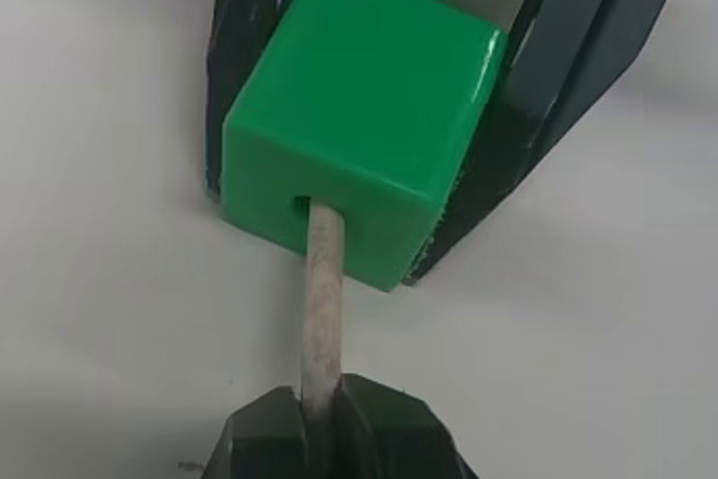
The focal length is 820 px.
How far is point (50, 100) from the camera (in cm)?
13.1
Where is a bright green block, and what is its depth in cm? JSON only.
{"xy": [357, 108], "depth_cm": 10.4}
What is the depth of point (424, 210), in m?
0.10
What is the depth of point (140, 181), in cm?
12.7
